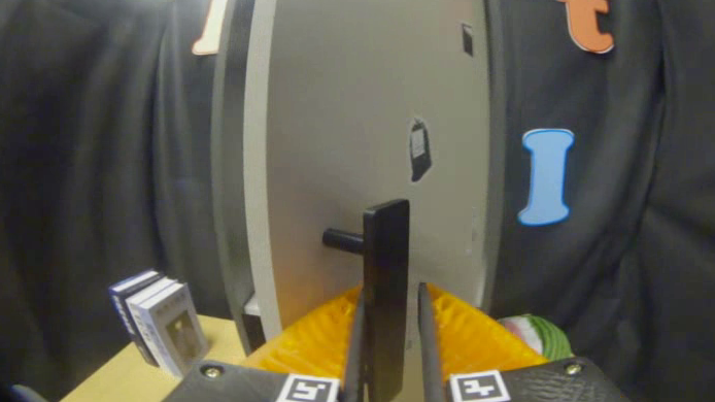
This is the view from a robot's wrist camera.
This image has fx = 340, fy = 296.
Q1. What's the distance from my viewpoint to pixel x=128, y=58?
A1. 83.3 centimetres

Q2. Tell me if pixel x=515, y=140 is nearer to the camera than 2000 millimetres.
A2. yes

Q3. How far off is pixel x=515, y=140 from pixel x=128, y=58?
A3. 126.0 centimetres

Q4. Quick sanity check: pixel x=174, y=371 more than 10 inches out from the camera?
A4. yes

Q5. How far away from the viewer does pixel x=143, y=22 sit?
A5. 84.4 centimetres

